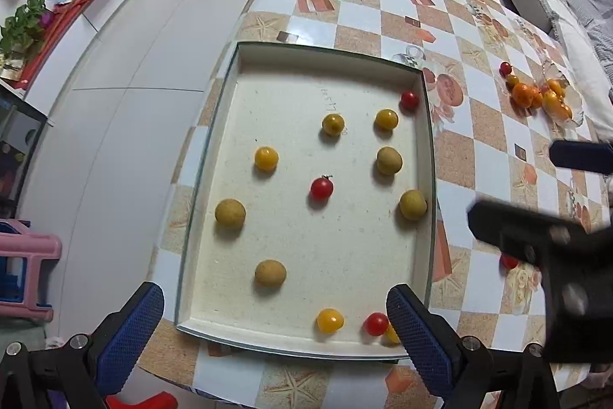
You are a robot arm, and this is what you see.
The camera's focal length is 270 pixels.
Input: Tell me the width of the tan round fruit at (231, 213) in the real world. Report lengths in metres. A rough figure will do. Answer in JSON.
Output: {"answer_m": 0.03}
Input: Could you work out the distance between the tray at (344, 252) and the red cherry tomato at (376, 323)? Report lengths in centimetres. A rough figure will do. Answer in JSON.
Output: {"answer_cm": 7}
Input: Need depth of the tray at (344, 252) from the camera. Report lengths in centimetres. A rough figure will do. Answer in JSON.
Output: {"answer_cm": 23}
